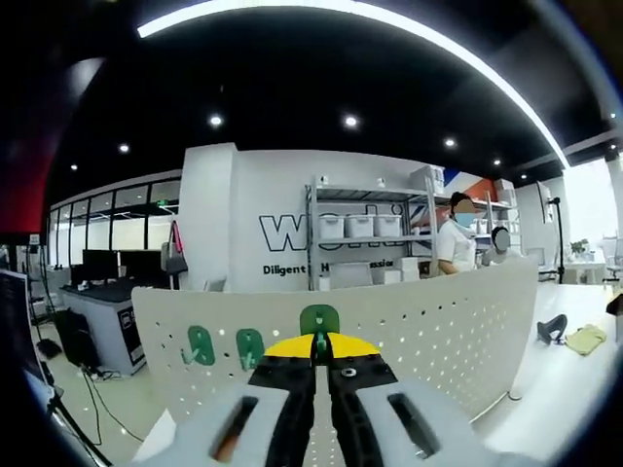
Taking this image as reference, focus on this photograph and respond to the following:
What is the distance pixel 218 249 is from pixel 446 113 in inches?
138.86

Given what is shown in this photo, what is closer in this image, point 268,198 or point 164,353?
point 164,353

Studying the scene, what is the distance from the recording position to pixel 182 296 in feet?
0.524

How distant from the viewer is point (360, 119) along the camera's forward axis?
249.3 centimetres

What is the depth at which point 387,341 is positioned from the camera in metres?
0.186

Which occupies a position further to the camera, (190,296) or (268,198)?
(268,198)

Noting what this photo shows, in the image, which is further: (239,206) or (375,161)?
(375,161)

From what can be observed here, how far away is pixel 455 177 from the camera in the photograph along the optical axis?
3.137 m

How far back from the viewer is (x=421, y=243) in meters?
2.827

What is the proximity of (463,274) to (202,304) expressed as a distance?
292 mm

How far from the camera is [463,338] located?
7.99 inches

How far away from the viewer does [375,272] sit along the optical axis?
2.658m

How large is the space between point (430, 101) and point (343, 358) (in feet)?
9.912

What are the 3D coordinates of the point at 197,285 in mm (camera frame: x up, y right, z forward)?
(-561, -1417, 2097)

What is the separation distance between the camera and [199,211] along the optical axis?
217.0cm

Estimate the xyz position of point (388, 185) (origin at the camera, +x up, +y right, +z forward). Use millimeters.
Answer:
(787, 1074, 2871)

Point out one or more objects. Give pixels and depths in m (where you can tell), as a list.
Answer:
- yellowish cloth [585, 338]
- white perforated mounting plate [428, 321]: 0.195 m

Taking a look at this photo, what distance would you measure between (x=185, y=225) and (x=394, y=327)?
2576 mm
